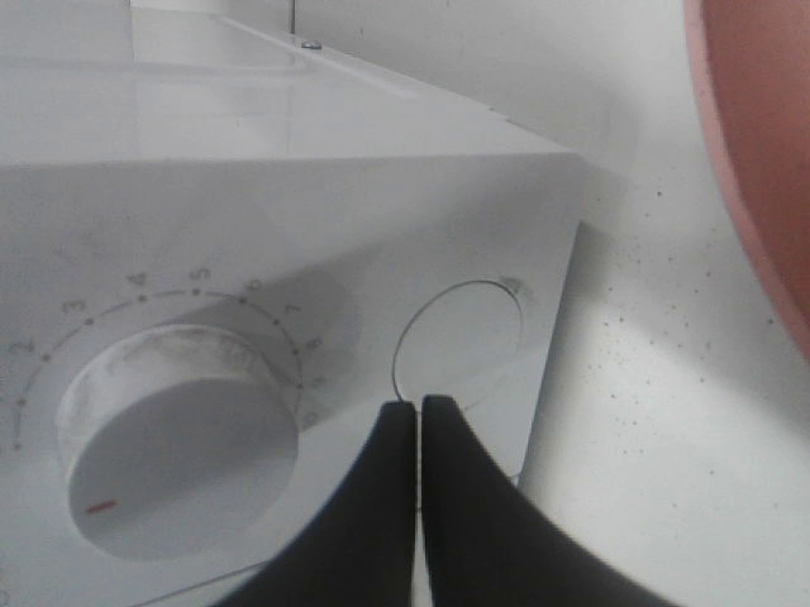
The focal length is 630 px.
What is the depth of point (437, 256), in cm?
12.6
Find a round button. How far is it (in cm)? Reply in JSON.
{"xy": [179, 435], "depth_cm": 9.6}
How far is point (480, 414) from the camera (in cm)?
15.2
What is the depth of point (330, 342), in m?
0.122
